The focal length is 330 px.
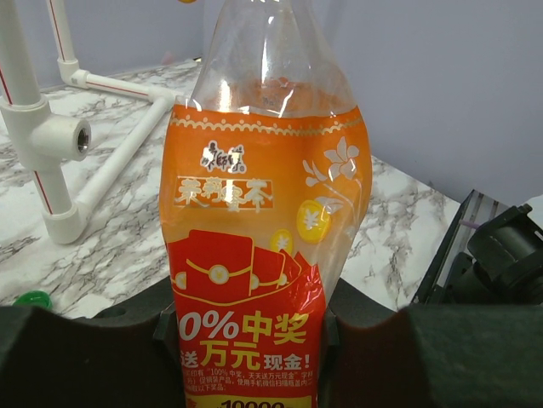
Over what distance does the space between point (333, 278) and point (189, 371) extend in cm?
4.1

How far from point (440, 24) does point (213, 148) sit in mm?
644

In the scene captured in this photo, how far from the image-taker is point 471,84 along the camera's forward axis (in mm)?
575

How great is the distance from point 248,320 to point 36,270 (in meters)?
0.374

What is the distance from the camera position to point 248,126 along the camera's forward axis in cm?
7.7

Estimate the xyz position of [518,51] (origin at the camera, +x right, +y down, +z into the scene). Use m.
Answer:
(0.390, -0.240, 0.521)

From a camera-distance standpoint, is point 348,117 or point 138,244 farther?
point 138,244

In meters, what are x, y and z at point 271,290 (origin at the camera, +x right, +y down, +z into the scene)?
(0.000, 0.019, 0.073)

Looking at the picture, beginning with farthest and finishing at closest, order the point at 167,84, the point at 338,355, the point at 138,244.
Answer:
the point at 167,84, the point at 138,244, the point at 338,355

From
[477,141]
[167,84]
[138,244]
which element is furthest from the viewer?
[167,84]

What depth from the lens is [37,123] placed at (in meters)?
0.274

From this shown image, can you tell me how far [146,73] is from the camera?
0.758m

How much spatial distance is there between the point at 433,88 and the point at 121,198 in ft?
1.861

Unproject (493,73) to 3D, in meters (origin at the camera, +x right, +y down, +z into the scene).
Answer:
(0.370, -0.218, 0.551)

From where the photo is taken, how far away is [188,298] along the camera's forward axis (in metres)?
0.075

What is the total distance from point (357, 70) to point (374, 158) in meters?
0.184

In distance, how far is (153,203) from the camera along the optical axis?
0.461 metres

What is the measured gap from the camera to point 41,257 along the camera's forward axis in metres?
0.365

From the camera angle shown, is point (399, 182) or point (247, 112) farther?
point (399, 182)

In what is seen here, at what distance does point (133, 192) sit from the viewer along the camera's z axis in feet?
1.537

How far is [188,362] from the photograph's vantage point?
78mm

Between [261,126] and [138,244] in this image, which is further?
[138,244]

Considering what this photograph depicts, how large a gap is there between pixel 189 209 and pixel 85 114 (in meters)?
0.622
